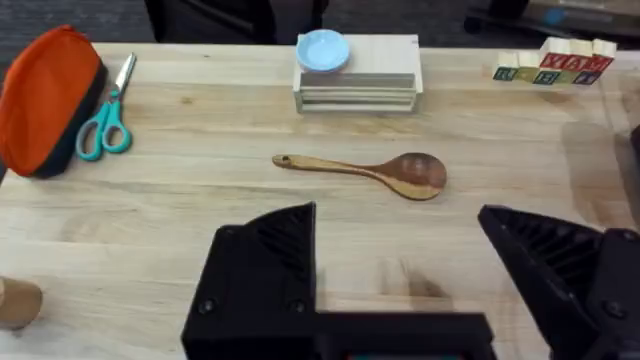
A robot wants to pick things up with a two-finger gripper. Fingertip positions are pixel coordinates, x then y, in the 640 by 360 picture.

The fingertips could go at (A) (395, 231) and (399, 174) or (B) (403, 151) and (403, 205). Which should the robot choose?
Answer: B

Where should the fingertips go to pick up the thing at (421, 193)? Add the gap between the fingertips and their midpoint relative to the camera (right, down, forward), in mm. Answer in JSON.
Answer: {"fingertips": [[369, 185], [370, 162]], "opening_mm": 37, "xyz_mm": [74, -14, 513]}

